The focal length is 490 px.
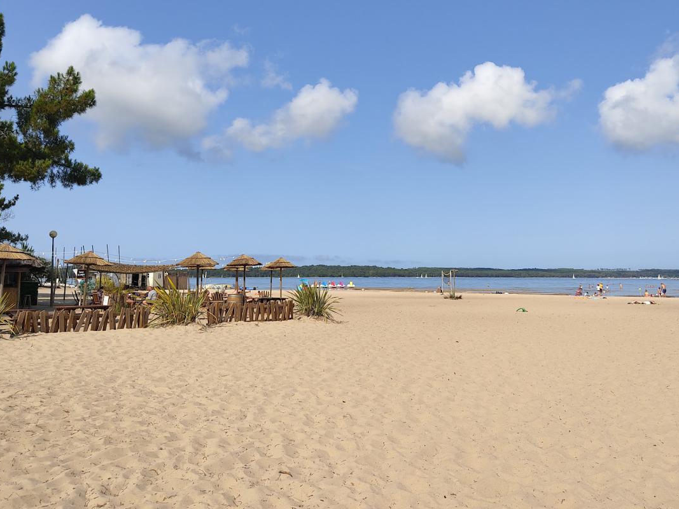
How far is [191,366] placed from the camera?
7.66 meters

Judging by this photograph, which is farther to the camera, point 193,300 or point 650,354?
point 193,300

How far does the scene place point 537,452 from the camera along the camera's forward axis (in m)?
4.79

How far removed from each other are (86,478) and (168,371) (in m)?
3.60

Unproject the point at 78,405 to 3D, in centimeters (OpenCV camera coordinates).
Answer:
(-274, 160, 533)

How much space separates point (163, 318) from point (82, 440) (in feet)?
26.1

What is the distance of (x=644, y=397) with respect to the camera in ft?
21.7

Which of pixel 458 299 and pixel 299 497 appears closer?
pixel 299 497

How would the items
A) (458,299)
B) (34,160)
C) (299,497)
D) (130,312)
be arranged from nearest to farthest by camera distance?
(299,497), (130,312), (34,160), (458,299)

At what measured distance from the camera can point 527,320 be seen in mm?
16199

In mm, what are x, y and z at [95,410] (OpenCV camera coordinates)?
(-2518, 1622, 5228)

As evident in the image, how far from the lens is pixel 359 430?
5.19m

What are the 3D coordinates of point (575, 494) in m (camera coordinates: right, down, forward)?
(1.97, 2.00, 3.98)

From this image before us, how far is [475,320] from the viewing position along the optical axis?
1619cm

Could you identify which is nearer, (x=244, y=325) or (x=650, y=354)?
(x=650, y=354)

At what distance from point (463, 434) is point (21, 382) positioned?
5256 mm

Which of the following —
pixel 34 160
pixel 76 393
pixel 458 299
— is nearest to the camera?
pixel 76 393

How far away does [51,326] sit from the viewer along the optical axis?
34.4 feet

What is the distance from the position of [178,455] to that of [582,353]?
8.56 m

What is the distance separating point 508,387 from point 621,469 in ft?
8.87

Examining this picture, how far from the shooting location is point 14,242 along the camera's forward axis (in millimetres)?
22514

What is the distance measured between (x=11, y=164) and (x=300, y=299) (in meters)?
11.0

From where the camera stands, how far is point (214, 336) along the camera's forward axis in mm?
10674
